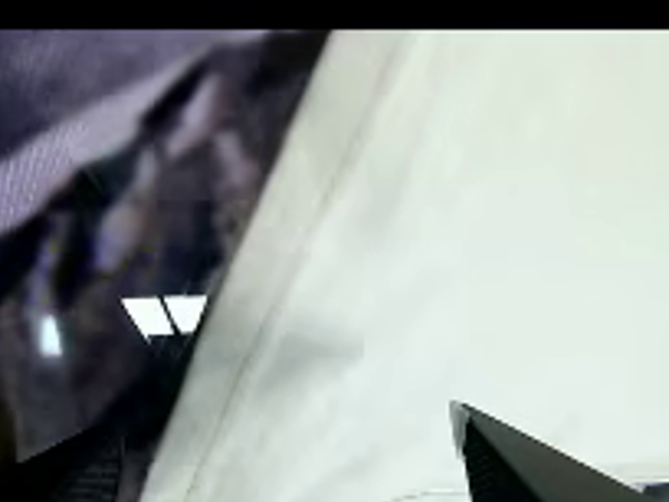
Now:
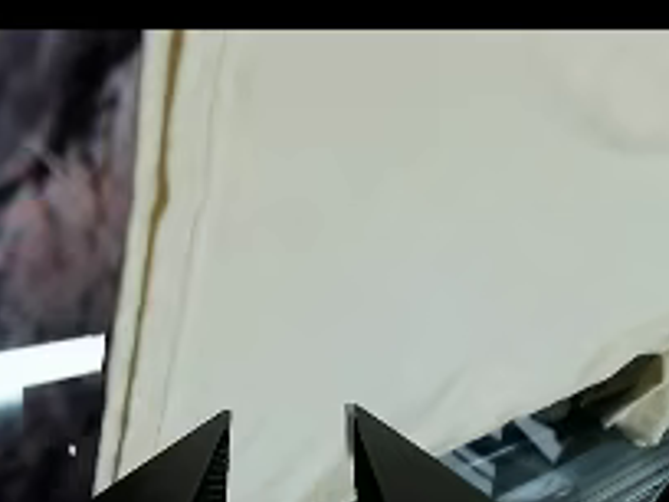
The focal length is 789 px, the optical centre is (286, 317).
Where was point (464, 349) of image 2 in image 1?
out of view
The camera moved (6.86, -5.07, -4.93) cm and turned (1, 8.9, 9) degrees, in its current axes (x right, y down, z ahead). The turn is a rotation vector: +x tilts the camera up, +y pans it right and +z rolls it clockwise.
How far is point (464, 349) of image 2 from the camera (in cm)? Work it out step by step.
Same point in image 1: out of view, so can't triangulate
Depth ≈ 41.0 cm
